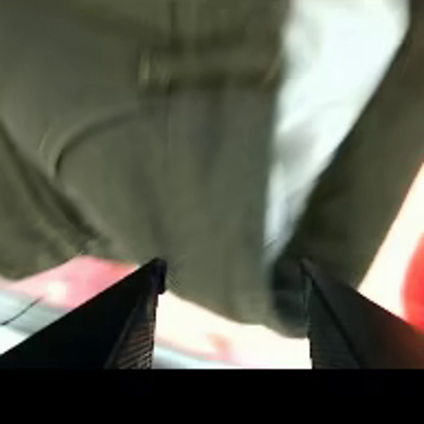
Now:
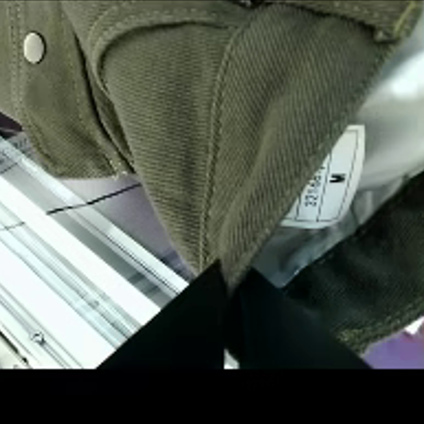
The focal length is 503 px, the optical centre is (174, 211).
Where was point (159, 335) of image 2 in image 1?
on the gripper
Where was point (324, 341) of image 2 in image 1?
on the gripper
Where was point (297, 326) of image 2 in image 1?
on the gripper
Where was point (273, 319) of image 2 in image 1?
on the gripper
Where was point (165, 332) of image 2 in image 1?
on the gripper
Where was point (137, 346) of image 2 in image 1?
on the gripper
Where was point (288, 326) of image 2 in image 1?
on the gripper
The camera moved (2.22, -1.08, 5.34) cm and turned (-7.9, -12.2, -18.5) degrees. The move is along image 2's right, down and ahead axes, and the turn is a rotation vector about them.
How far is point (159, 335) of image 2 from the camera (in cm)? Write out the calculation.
Match in image 1: it moves with the camera, so can't triangulate
Estimated depth ≈ 11.1 cm
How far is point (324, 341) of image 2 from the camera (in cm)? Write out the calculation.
Match in image 1: it moves with the camera, so can't triangulate
Estimated depth ≈ 10.8 cm
